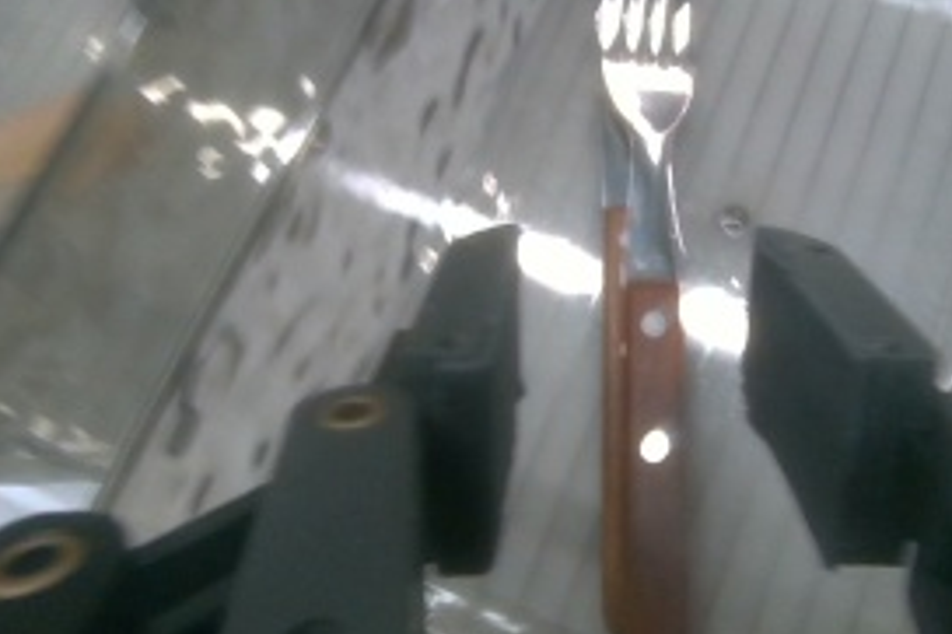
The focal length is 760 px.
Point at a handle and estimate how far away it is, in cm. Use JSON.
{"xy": [652, 450], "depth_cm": 18.1}
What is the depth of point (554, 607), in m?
0.179
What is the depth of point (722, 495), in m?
0.182
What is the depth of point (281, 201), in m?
0.137
